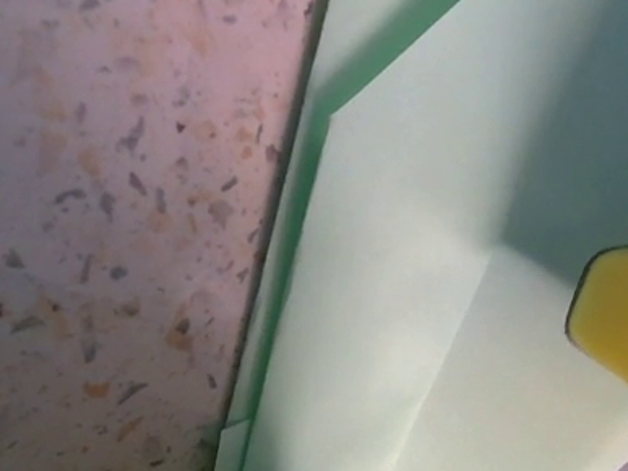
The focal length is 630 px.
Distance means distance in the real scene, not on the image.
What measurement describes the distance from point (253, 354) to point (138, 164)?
3.2 cm

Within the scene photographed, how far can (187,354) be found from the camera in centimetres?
7.6

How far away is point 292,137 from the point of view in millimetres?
80

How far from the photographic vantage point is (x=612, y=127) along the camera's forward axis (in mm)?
112

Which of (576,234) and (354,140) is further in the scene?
(576,234)

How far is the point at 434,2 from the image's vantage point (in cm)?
8.7

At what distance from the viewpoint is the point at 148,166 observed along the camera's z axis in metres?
0.066

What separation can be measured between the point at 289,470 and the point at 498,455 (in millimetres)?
44

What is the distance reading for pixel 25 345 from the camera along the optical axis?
0.198 ft

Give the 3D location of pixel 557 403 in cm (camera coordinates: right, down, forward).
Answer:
(4.5, 3.1, 11.5)

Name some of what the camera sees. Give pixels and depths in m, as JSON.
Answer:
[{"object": "paper", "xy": [464, 229], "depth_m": 0.099}]

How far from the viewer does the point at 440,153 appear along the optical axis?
0.300 feet

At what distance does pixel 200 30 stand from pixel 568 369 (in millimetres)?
88

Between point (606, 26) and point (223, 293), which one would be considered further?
point (606, 26)

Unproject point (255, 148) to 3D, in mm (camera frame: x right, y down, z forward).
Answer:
(-7, -10, 76)

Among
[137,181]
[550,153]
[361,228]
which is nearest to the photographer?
[137,181]

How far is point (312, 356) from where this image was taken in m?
0.087
